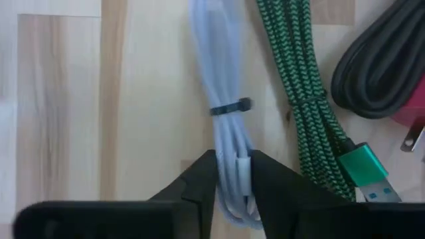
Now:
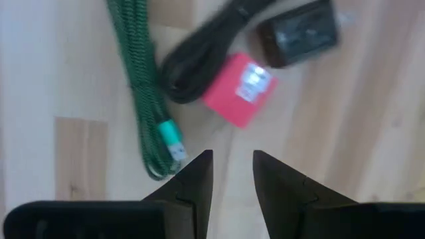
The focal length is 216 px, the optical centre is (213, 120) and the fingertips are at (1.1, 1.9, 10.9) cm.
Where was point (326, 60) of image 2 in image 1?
out of view
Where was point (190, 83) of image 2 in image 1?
[392, 86]
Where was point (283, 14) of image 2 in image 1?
out of view
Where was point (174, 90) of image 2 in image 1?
[369, 99]
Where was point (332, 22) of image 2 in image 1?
out of view
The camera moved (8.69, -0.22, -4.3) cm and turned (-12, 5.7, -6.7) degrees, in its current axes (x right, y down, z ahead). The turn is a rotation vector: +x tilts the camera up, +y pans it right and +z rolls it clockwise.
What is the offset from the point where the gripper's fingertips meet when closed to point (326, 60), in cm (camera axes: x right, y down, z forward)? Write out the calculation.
Match in image 1: out of view, so can't triangulate
Depth by eye ≈ 16.4 cm
Right of the camera ≈ 8.7 cm
Down from the camera ≈ -4.7 cm
Offset = (right, down, depth) - fingertips = (8.7, -4.7, 16.4) - (1.1, 1.9, 10.9) = (7.6, -6.6, 5.5) cm
Would closing now pinch that exact spot? no
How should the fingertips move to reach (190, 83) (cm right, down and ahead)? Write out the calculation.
Match in image 1: (392, 86)
Lens distortion: small
Without the rotation = (392, 86) rotated by (12, -5.7, 6.7) degrees = (370, 62)
Parallax in x = 370 - 190 = 180 px
Pixels from centre = 370 - 213 = 157 px
Depth = (focal length × move right - pixels from centre × move ahead) / parallax = (216 × 8.69 - 157 × (-4.3)) / 180 = (1877.04 - (-675.1)) / 180 = 2552.14 / 180 = 14.2 cm
Right of the camera = (x - centre x) × depth / focal length = (190 - 213) × 14.2 / 216 = -1.5 cm
Down from the camera = (y - centre y) × depth / focal length = (83 - 120) × 14.2 / 216 = -2.4 cm
Offset = (right, down, depth) - fingertips = (-1.5, -2.4, 14.2) - (1.1, 1.9, 10.9) = (-2.6, -4.3, 3.3) cm
Would closing now pinch that exact spot? no
